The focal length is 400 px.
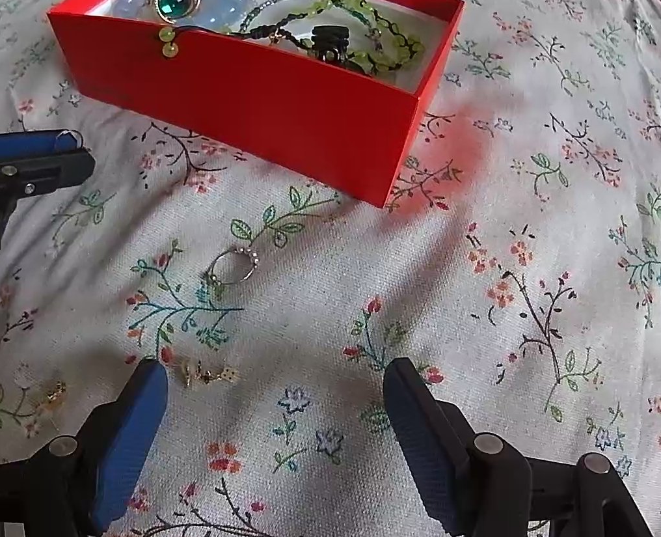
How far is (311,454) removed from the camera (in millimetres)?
117

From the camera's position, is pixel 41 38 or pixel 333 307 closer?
pixel 333 307

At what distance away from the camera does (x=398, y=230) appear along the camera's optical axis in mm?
153

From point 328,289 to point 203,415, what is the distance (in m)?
0.06

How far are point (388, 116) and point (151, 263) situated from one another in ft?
0.33

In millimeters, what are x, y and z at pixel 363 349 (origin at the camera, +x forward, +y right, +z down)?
(135, 12, 28)

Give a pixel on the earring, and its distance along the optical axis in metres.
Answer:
(203, 373), 0.127 metres

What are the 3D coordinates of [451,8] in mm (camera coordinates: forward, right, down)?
(153, 61, -120)

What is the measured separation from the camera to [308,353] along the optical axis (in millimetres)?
134

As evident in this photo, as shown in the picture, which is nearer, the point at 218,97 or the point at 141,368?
the point at 141,368

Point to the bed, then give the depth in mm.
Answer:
(581, 225), 161 mm

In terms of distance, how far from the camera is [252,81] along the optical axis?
129 mm

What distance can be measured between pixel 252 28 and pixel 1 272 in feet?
0.51

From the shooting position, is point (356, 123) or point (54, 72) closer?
point (356, 123)

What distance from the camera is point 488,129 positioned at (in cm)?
18.4

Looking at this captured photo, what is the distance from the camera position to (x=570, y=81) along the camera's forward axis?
0.704ft

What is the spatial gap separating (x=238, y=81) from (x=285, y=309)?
3.34 inches

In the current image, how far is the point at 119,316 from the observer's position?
0.425 ft

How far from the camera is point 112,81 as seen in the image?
15.8 cm
